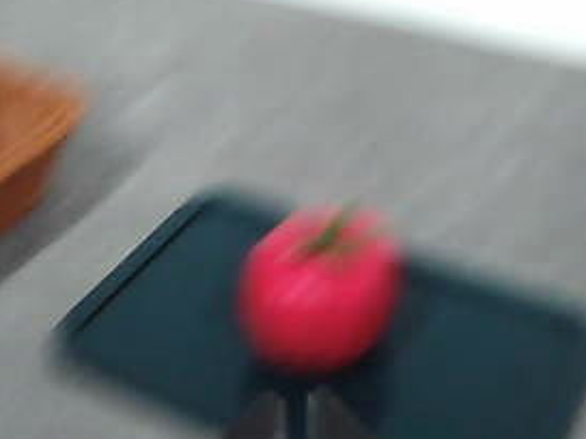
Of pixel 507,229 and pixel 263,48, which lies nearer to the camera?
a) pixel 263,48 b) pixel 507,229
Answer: b
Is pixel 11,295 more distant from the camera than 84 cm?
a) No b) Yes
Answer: a
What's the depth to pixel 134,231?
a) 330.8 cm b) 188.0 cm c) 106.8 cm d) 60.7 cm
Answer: d
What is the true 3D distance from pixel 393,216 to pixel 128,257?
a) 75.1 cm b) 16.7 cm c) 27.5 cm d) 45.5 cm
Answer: b
